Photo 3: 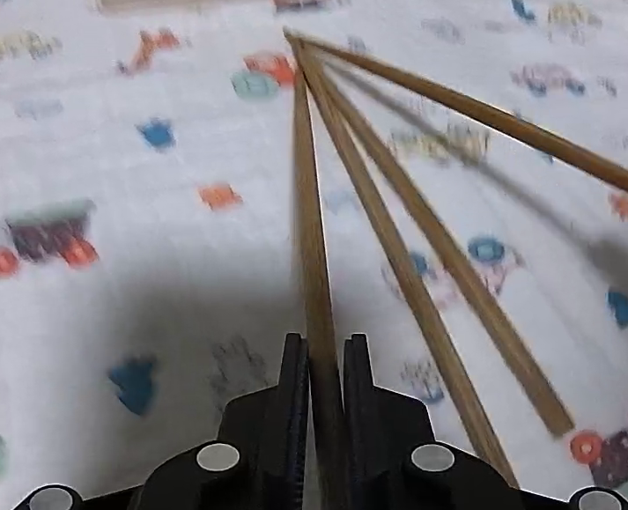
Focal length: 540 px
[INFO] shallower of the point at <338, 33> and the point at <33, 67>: the point at <33, 67>
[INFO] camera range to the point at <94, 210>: 7.4 inches
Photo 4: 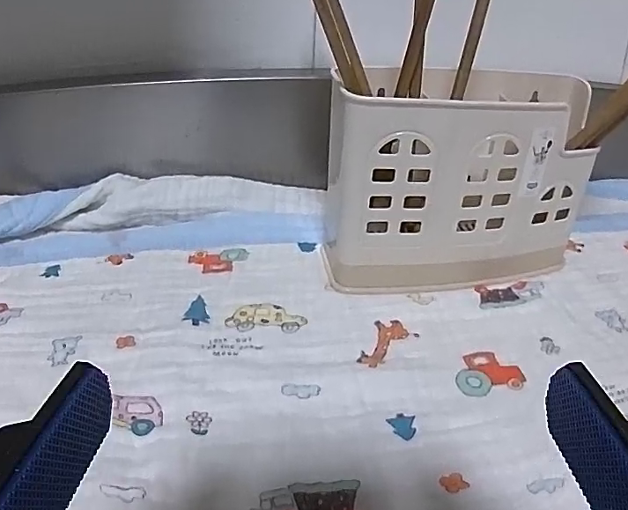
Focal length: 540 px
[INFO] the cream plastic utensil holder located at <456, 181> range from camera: 13.1 inches
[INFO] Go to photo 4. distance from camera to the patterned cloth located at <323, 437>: 10.8 inches
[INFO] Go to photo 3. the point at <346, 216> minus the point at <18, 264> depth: 1.3 inches
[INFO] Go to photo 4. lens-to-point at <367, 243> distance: 14.0 inches
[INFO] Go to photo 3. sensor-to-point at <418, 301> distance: 7.0 inches
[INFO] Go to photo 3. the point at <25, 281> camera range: 6.5 inches
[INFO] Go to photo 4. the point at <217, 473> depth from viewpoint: 9.9 inches
